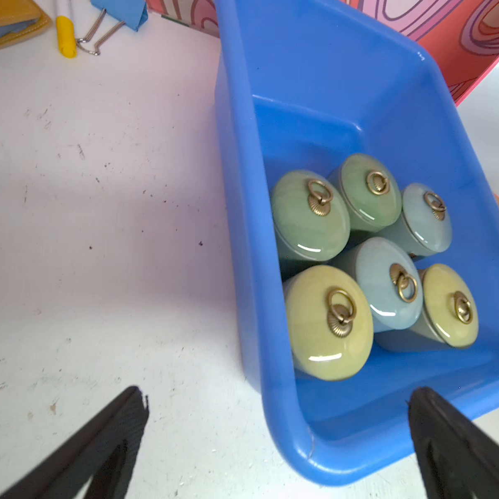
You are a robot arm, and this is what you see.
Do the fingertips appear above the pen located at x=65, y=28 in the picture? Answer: No
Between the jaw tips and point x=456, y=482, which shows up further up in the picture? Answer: The jaw tips
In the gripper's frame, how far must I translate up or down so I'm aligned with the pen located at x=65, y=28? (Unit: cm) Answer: Up 14.3 cm
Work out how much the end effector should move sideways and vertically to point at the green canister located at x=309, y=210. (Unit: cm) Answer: Right 2.7 cm, then up 0.9 cm
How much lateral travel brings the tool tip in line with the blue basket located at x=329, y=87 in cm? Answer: Right 7.3 cm
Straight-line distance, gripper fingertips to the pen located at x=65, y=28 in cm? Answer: 37.4 cm
